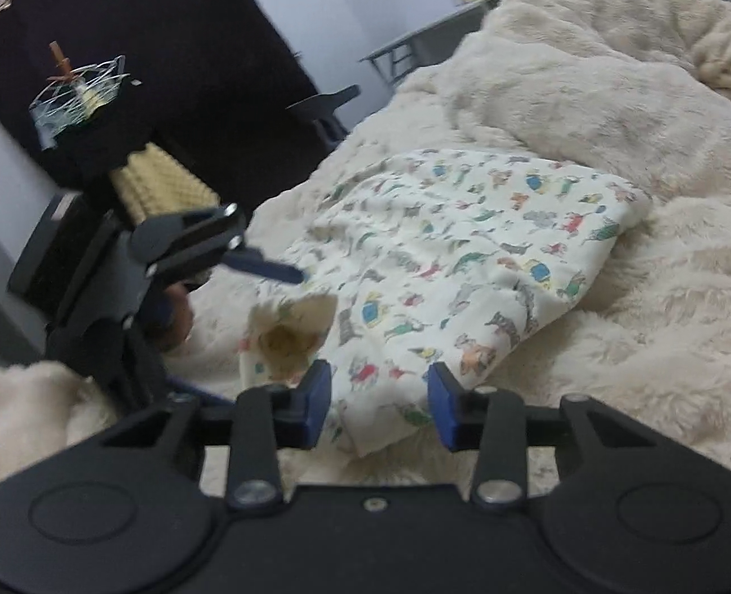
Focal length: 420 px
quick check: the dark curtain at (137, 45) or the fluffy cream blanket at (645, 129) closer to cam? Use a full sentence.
Looking at the dark curtain at (137, 45) and the fluffy cream blanket at (645, 129), what sits nearer the lens is the fluffy cream blanket.
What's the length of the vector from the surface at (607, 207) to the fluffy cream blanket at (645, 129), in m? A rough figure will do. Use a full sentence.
The actual distance between the surface at (607, 207) and the fluffy cream blanket at (645, 129) is close to 0.1 m.
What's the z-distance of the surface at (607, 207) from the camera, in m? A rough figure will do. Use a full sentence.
Looking through the camera, the surface at (607, 207) is about 0.3 m away.
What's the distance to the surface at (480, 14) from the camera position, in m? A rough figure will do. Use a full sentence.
Looking through the camera, the surface at (480, 14) is about 1.5 m away.
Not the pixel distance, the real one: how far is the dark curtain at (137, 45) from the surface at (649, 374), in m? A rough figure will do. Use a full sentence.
The direct distance between the dark curtain at (137, 45) and the surface at (649, 374) works out to 2.5 m.
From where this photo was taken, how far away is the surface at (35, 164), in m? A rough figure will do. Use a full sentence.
As far as I can tell, the surface at (35, 164) is 1.7 m from the camera.
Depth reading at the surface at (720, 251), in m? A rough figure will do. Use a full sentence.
Relative to the camera, the surface at (720, 251) sits at a depth of 0.2 m.
